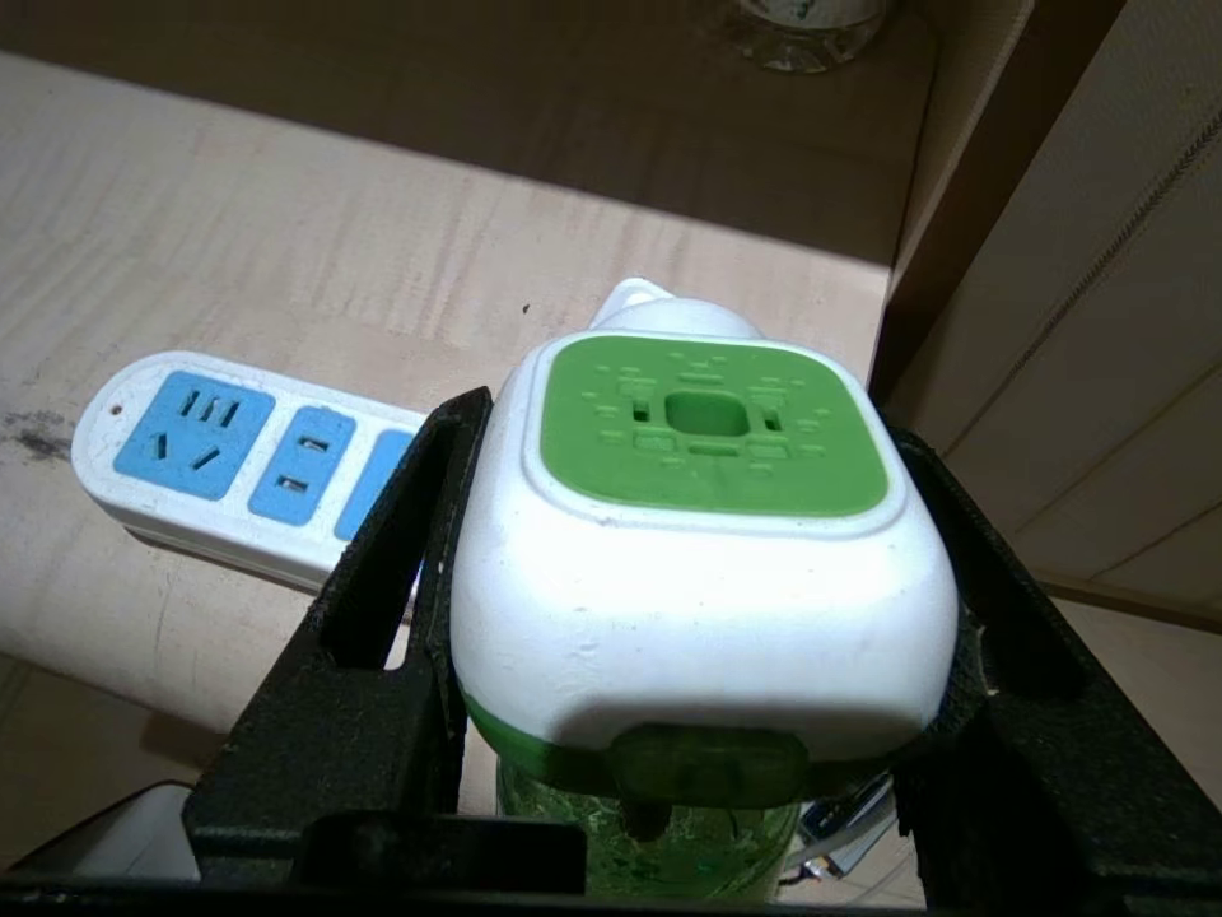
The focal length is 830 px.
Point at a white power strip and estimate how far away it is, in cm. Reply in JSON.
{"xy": [231, 456], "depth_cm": 22.0}
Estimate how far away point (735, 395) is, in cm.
9.2
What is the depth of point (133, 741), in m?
0.92
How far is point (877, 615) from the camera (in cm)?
7.5
